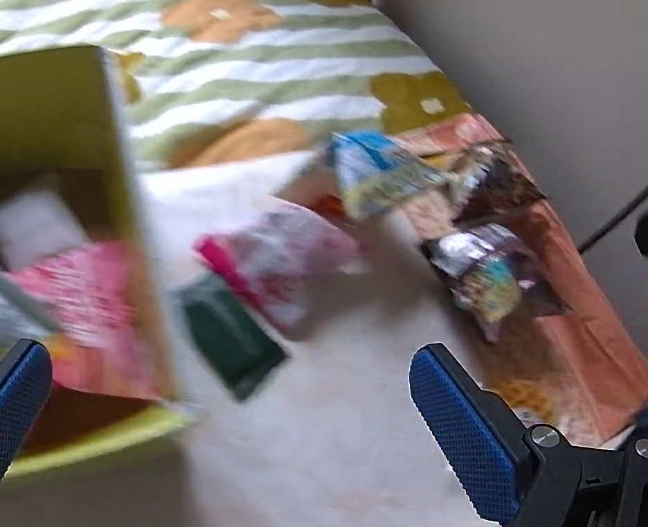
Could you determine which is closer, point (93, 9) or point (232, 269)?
point (232, 269)

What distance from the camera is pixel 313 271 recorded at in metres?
0.33

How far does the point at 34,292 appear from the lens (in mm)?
207

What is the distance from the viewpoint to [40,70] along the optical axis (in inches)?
10.60

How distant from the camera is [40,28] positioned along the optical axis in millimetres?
725

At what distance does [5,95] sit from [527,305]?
1.609ft

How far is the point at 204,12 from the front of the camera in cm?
87.2

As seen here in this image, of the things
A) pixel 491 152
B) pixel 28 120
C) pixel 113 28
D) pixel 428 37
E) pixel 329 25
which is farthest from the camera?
pixel 428 37

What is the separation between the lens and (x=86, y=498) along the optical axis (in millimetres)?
221

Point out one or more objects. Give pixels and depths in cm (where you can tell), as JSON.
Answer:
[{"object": "dark green packet", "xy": [233, 340], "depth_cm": 30.9}, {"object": "pink bag", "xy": [275, 257], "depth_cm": 32.2}, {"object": "yellow-green cardboard box", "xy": [122, 188]}, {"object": "blue-and-yellow bag", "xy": [385, 174], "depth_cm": 34.6}]

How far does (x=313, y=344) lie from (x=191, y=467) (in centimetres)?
13.1

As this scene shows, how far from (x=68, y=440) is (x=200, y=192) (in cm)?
24.6

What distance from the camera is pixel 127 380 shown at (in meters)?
0.24

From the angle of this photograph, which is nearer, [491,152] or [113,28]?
[491,152]

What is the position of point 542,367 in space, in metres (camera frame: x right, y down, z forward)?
(0.220, 0.104, 0.376)

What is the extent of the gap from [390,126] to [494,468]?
77.9cm

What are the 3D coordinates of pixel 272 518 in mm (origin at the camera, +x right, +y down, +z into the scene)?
(-26, 175, 254)

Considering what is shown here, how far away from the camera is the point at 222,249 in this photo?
1.088 ft
